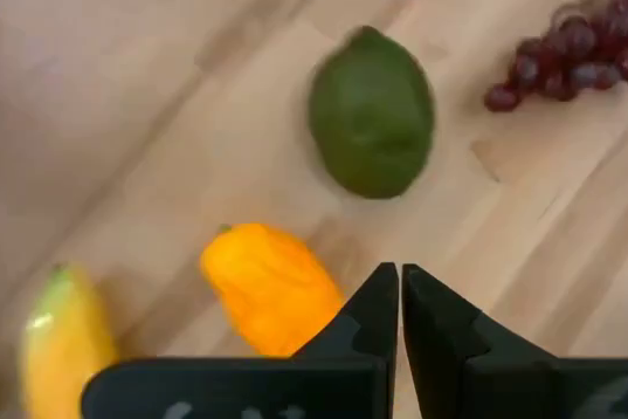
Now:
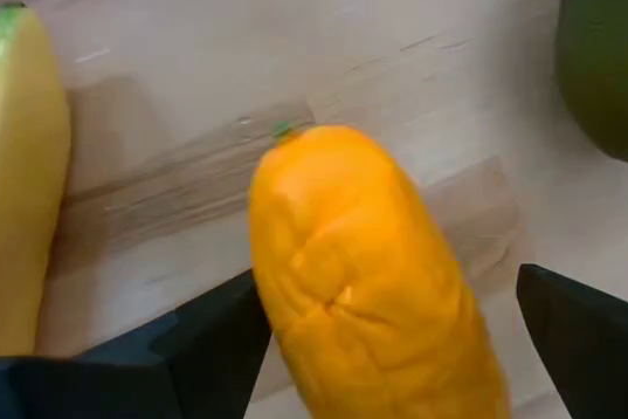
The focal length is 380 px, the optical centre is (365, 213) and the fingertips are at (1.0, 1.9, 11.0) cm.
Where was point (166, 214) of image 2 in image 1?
[176, 322]
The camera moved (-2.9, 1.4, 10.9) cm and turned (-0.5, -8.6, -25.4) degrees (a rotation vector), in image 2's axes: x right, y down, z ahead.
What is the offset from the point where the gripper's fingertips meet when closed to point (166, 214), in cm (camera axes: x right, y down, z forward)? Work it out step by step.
In image 1: (176, 322)
Lens distortion: too large to triangulate
Depth: about 10.9 cm
Right of the camera = (x - centre x) * depth / focal length = (166 - 365) * 10.9 / 380 = -5.7 cm
Down from the camera = (y - centre y) * depth / focal length = (214 - 213) * 10.9 / 380 = 0.0 cm
From the fingertips = (right, down, depth) - fingertips = (-5.7, 0.0, 10.9) - (1.0, 1.9, 11.0) = (-6.7, -1.9, -0.1) cm
If I closed now, would that point be between the fingertips? no
